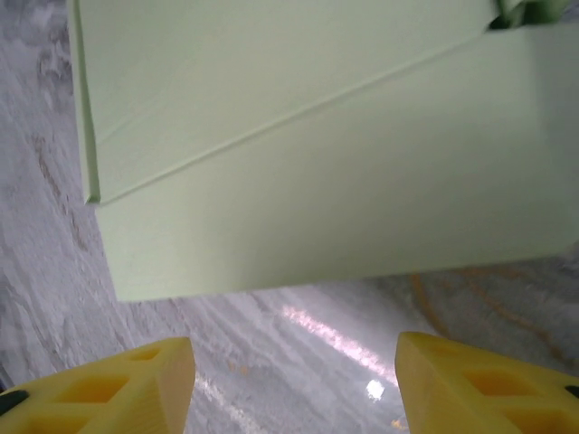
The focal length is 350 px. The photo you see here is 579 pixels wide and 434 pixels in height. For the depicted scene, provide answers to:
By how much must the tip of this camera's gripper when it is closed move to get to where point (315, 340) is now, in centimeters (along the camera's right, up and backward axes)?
(0.8, -1.0, -3.8)

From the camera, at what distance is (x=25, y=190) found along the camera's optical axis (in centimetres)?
29.2

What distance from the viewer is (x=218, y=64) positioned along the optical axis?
10.6 centimetres

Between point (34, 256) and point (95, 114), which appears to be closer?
point (95, 114)

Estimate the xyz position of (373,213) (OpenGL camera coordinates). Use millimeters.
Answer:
(19, 1, -81)

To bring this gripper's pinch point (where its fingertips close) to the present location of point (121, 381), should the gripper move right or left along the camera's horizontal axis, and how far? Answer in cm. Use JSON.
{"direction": "left", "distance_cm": 3.5}

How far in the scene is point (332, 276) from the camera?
0.284 ft

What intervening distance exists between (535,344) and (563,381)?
0.103 ft

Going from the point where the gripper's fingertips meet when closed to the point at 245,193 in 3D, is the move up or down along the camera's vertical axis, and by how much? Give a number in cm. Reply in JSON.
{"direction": "up", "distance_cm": 4.2}

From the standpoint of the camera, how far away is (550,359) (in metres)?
0.09

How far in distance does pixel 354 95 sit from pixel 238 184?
0.132 ft

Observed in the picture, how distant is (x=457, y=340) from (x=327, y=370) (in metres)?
0.05

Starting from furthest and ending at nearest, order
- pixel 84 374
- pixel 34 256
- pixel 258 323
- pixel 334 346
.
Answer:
1. pixel 34 256
2. pixel 258 323
3. pixel 334 346
4. pixel 84 374

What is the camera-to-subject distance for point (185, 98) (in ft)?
0.37

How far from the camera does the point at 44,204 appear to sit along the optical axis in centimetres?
27.1

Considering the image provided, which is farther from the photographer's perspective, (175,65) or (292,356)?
(292,356)

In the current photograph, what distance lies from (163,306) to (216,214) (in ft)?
0.34

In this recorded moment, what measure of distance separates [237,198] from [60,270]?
22.2 cm

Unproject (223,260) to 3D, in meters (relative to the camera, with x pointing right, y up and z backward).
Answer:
(-0.020, -0.013, -0.105)

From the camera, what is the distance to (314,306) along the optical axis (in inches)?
5.17

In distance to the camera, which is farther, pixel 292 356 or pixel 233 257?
pixel 292 356

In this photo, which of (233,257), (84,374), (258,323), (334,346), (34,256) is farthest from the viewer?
(34,256)

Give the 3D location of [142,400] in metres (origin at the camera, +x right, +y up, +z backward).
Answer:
(-0.028, -0.034, -0.065)

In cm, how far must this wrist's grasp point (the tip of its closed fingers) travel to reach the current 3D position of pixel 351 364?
3.9

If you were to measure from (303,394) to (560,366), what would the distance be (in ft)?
0.28

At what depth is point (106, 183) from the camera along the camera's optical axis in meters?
0.14

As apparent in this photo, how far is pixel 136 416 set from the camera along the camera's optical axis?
0.06 meters
